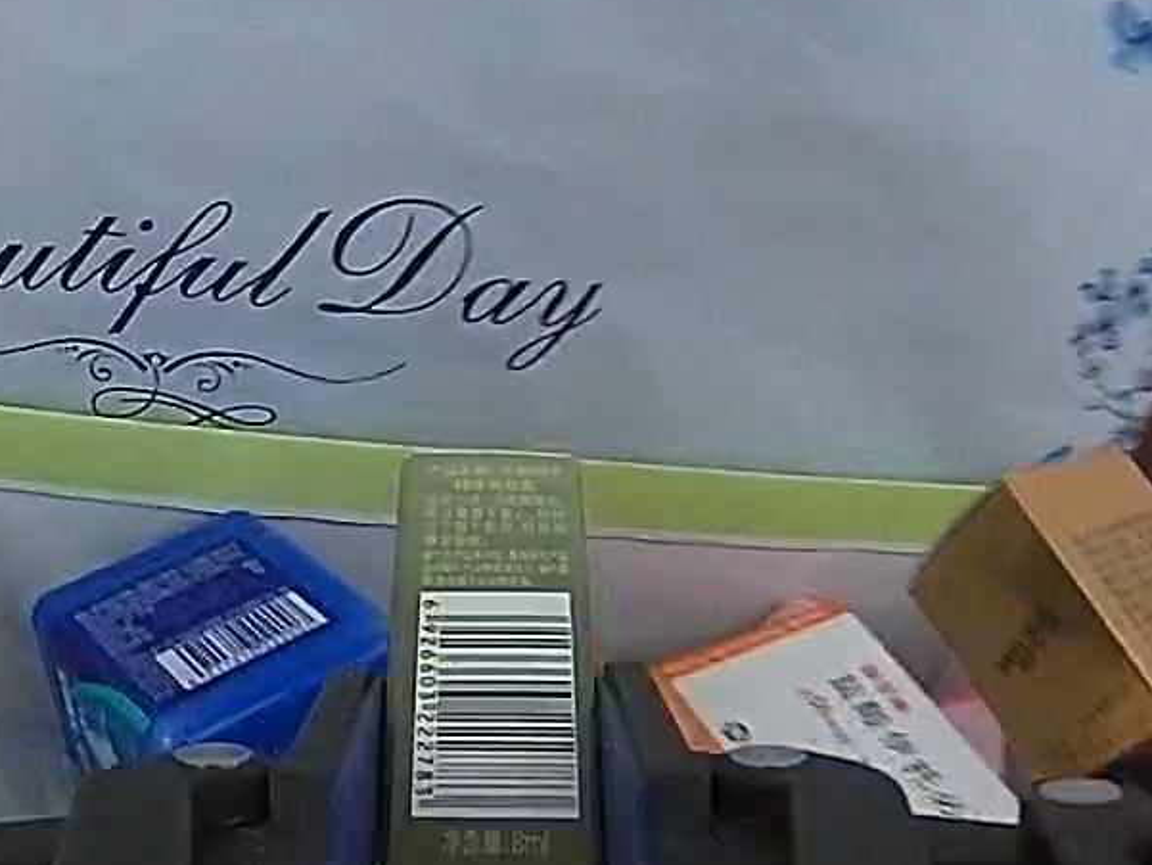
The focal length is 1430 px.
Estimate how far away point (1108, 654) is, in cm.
15.8
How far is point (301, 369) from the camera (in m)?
0.281
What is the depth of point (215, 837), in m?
0.103
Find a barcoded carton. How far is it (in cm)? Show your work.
Position in the image: (493, 647)
Endpoints: (388, 711), (593, 711)
Apparent span = 593 - 388 = 205 px
Real span ≈ 2.1 cm
Distance from the camera = focal length × real span / apparent span = 1430 × 2.1 / 205 = 14.6 cm
